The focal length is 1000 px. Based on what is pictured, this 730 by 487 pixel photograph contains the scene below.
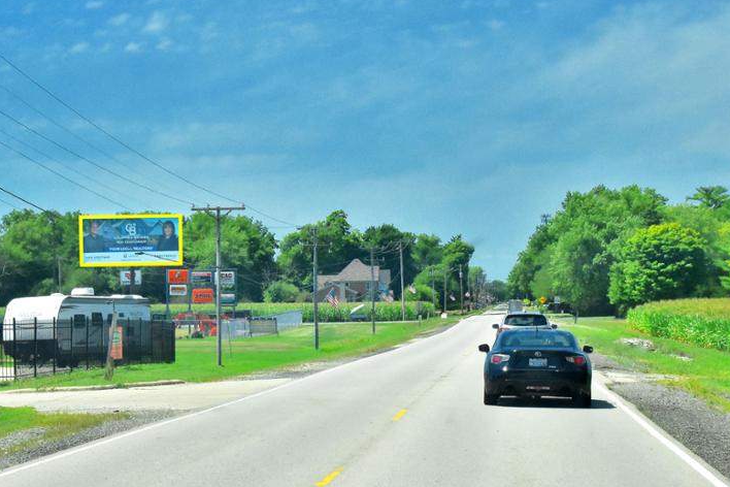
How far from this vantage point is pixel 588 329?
7747cm

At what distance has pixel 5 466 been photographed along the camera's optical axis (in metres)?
13.4

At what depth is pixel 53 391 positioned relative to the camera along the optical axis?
29.3 meters

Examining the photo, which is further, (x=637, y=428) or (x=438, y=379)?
(x=438, y=379)

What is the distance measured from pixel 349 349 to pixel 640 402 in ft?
107

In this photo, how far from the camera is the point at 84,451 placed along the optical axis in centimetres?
1459

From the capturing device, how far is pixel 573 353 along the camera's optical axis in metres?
19.6

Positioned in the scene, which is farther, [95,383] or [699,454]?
[95,383]

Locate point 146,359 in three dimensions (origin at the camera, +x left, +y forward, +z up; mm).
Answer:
(9201, 41860, -4894)

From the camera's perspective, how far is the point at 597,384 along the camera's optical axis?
2717 centimetres

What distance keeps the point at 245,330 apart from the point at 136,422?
53.3 m

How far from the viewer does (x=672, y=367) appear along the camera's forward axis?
3668 centimetres

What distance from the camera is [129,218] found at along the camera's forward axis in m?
69.3

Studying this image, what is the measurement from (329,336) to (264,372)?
37.8 m

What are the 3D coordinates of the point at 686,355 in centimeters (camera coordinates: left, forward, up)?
(-1464, 4664, -511)

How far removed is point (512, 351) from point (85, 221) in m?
54.8

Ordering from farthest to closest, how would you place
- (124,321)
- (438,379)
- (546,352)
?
(124,321)
(438,379)
(546,352)

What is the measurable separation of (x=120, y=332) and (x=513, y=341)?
60.7 feet

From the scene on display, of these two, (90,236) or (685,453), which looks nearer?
(685,453)

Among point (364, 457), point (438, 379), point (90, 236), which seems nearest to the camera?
point (364, 457)

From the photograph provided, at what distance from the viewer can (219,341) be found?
128 feet

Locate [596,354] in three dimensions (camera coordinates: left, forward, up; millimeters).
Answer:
(-10474, 46098, -5027)

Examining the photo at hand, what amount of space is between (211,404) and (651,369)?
18644mm
